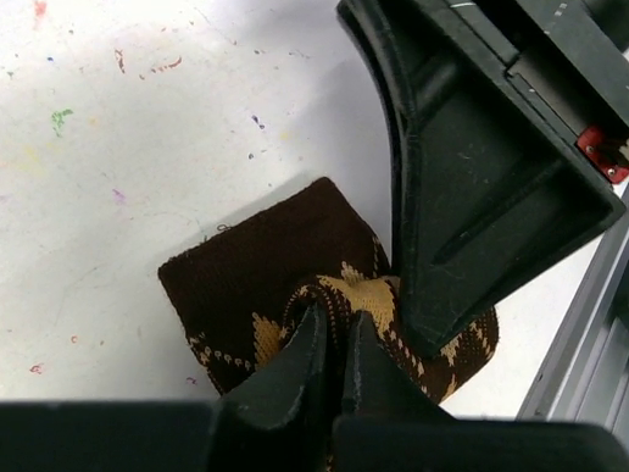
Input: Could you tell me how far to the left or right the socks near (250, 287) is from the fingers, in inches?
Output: 1.2 in left
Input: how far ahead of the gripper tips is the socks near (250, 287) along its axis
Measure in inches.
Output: 0.4 in
